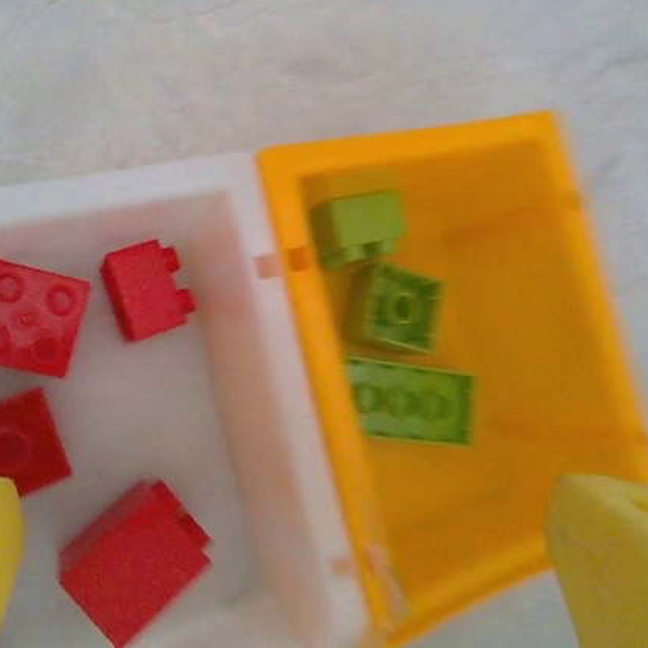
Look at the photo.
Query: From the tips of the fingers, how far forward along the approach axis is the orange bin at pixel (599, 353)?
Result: 11.3 centimetres
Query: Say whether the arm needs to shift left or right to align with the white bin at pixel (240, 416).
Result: left
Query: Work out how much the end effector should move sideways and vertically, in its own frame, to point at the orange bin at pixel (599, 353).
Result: 11.3 centimetres right, 4.5 centimetres down
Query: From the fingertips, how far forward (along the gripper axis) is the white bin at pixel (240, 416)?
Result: 10.3 centimetres
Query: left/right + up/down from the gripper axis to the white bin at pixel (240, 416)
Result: 1.4 centimetres left, 6.5 centimetres down
